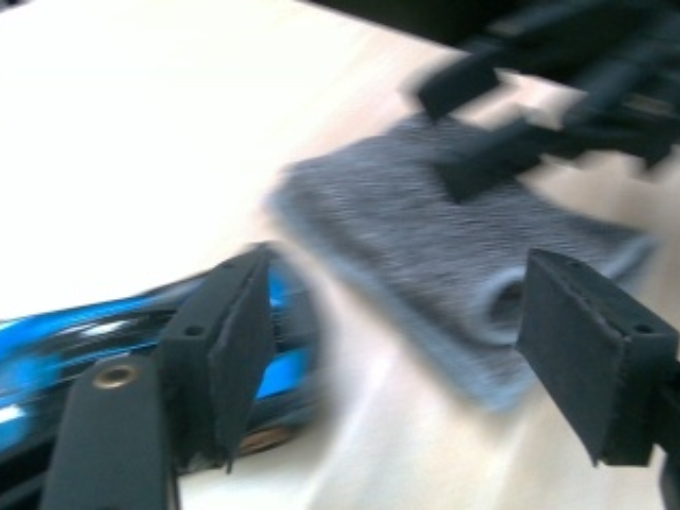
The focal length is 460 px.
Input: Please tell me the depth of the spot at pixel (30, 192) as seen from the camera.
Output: Along the camera's viewing axis, the spot at pixel (30, 192) is 0.241 m out.
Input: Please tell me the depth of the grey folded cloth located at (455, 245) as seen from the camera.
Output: Along the camera's viewing axis, the grey folded cloth located at (455, 245) is 0.198 m out.
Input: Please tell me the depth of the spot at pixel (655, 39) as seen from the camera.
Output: Along the camera's viewing axis, the spot at pixel (655, 39) is 0.136 m out.
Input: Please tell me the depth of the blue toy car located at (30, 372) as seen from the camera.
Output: Along the camera's viewing axis, the blue toy car located at (30, 372) is 0.148 m out.
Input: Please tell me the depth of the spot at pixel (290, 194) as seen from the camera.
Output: Along the camera's viewing axis, the spot at pixel (290, 194) is 0.229 m out.
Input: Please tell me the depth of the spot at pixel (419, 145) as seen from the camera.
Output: Along the camera's viewing axis, the spot at pixel (419, 145) is 0.227 m out.
